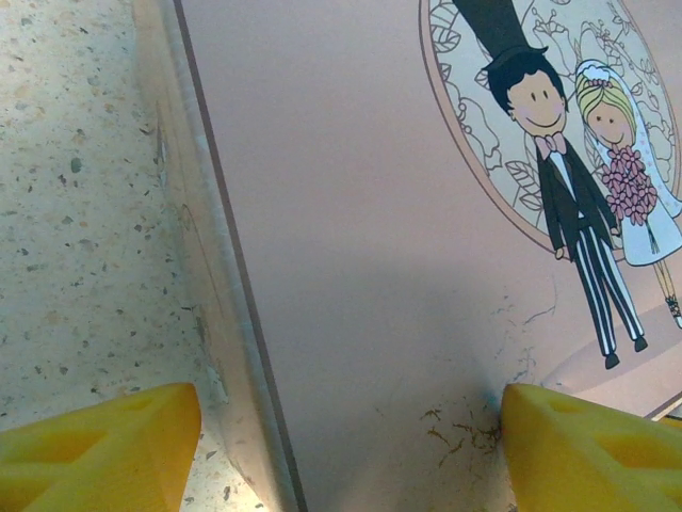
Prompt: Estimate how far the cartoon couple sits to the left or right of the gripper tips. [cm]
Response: 9.8 cm to the right.

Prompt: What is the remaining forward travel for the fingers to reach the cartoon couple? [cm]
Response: 6.5 cm.

